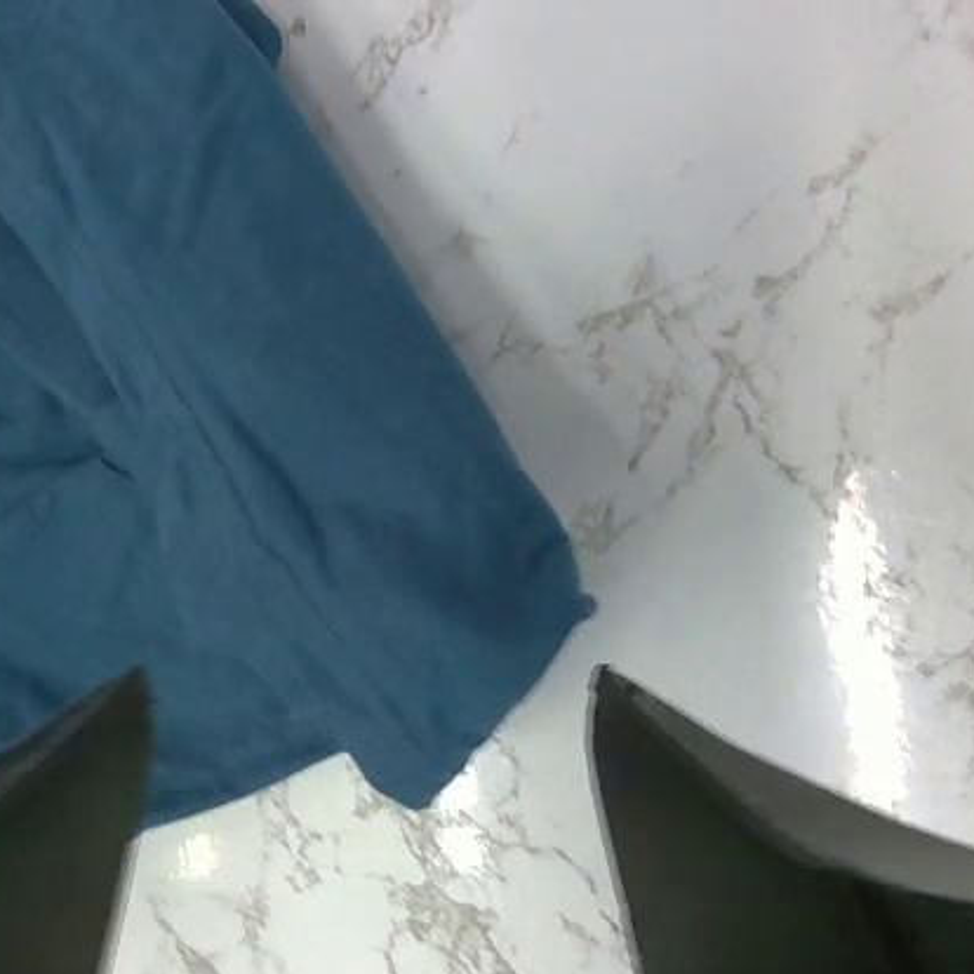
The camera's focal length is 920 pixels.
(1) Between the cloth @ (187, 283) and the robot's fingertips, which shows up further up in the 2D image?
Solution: the cloth @ (187, 283)
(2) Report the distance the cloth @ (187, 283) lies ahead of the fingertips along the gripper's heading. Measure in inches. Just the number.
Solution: 4.7
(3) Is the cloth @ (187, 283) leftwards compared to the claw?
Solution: yep
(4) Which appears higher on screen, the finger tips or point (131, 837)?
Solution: the finger tips
